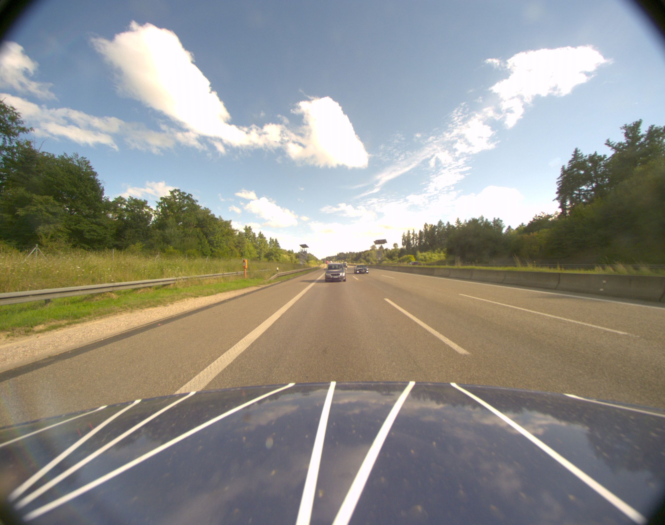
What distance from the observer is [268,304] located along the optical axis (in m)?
9.93

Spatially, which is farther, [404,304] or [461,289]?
[461,289]

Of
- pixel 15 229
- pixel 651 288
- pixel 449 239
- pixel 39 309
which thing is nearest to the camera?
pixel 39 309

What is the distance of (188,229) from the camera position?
6335 centimetres

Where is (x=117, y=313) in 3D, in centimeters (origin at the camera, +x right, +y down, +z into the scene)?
(-724, 161, 780)

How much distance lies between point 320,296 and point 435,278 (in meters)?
13.0

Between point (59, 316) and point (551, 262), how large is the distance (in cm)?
5116

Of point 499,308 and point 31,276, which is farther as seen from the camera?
point 31,276

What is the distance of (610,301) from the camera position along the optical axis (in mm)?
8368

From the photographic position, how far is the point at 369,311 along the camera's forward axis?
7.91m

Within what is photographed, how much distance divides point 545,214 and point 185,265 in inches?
3400

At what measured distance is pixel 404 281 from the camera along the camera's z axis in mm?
19331

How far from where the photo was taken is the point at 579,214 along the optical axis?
33926mm

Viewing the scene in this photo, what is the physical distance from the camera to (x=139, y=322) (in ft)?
23.5

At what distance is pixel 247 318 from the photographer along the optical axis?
7.52 m

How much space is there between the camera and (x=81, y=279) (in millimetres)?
10782

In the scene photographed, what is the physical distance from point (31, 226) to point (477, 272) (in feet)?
158

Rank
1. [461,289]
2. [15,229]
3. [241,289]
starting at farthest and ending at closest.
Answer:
[15,229], [241,289], [461,289]

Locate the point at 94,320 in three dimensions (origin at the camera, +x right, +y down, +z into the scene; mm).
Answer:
(-7188, 1658, 7020)

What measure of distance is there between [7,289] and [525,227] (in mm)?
90825

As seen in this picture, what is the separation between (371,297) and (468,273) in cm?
1163

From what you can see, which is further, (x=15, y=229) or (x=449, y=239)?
(x=449, y=239)

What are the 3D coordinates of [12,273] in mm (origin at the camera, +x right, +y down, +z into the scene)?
(-12904, 323, 9368)
